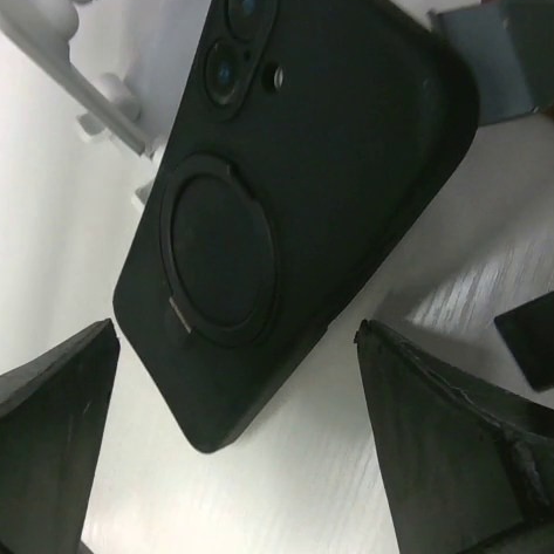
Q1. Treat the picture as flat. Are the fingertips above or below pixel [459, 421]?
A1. The fingertips appear above pixel [459, 421] in the picture.

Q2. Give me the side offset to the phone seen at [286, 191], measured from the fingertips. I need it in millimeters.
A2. Maybe 12 millimeters to the right.

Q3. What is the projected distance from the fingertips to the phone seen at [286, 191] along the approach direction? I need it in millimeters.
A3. Approx. 8 millimeters.

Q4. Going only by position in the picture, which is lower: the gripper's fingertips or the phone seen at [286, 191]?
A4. In the picture, the gripper's fingertips appear lower than the phone seen at [286, 191].

